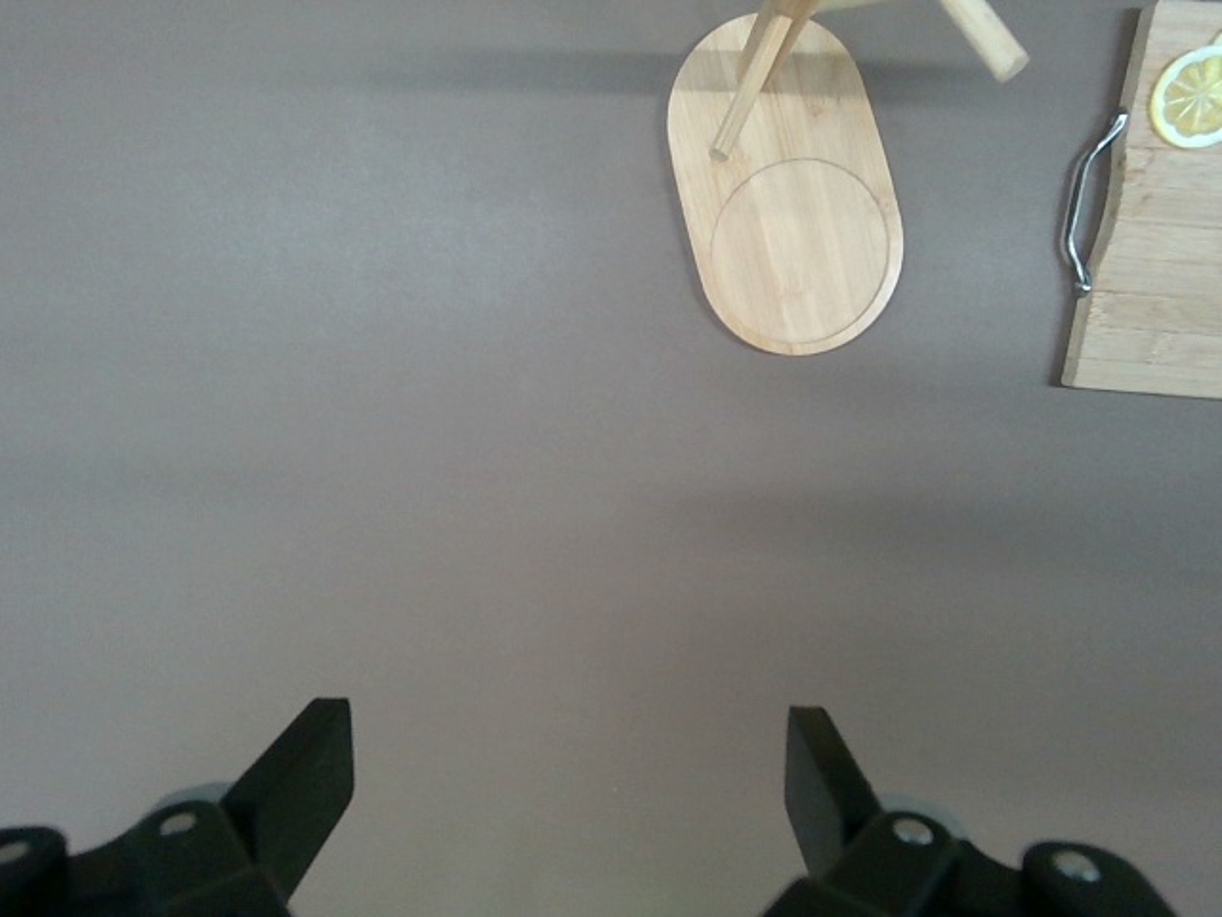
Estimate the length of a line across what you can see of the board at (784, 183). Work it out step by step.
True span ≈ 13.6 cm
Edge pixels: (682, 209), (885, 158)
Span in pixels = √((885 - 682)² + (209 - 158)²) = 209 px
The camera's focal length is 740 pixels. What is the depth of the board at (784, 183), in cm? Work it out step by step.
Depth = focal length · true span / span in pixels = 740 · 13.6 / 209 = 48.2 cm
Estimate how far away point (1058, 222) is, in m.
0.494
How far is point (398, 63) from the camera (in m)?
0.485
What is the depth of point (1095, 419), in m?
0.521
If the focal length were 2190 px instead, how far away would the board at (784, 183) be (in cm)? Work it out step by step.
Depth = focal length · true span / span in pixels = 2190 · 13.6 / 209 = 142.5 cm
